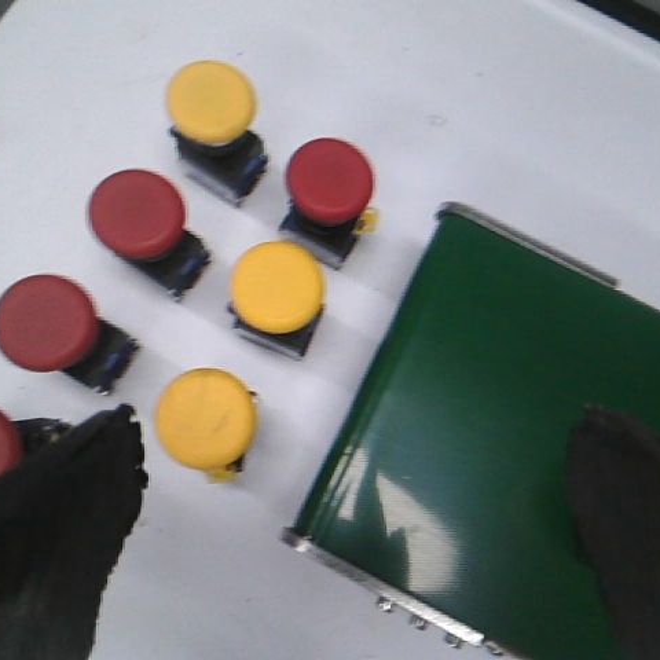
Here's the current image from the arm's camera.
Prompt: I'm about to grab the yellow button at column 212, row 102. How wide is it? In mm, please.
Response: About 37 millimeters, judging by the image.

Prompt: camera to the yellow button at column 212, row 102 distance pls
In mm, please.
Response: Estimated at 290 millimeters.

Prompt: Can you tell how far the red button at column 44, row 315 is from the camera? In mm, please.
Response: Approximately 259 millimeters.

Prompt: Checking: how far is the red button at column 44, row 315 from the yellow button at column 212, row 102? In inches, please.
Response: Roughly 4.4 inches in a straight line.

